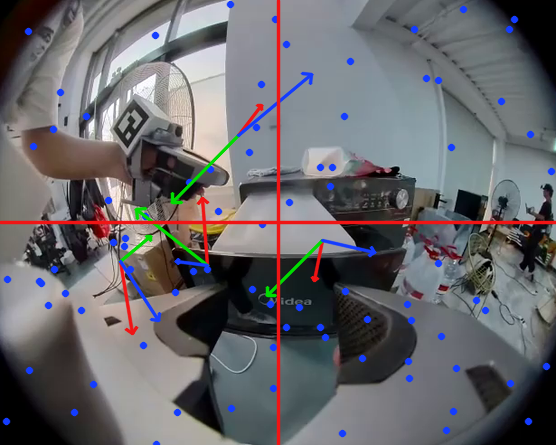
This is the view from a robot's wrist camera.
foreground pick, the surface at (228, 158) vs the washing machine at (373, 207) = The washing machine at (373, 207)
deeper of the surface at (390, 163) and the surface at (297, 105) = The surface at (390, 163)
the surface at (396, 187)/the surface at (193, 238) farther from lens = The surface at (193, 238)
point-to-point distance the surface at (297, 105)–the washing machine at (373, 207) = 1.00m
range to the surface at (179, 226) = 1.03m
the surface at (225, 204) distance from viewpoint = 1.33m
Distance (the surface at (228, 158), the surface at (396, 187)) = 1.46m
